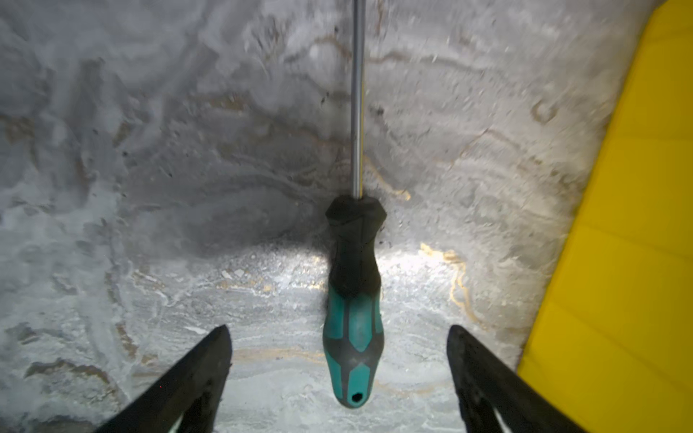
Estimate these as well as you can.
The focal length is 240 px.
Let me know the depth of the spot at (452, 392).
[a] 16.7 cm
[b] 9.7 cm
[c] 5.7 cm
a
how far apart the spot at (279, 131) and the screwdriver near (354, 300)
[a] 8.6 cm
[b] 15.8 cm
a
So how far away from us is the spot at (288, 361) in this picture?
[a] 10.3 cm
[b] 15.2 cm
b
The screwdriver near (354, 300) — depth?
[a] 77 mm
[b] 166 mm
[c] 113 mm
c
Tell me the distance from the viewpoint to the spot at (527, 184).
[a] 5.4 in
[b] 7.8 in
a
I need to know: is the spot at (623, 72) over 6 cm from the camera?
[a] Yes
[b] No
a
